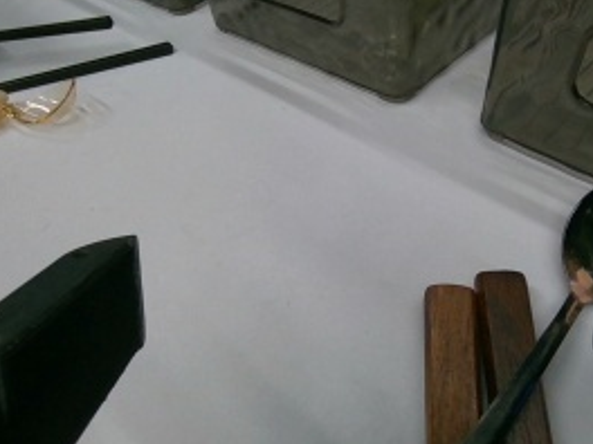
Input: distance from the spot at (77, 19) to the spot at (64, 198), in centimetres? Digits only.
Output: 18.9
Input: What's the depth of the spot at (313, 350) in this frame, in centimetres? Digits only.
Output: 15.7
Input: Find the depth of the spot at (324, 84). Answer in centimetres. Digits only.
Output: 25.4
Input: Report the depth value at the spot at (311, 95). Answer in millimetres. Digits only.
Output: 249
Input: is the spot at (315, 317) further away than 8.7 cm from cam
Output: yes
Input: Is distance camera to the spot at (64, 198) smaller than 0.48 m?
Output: yes
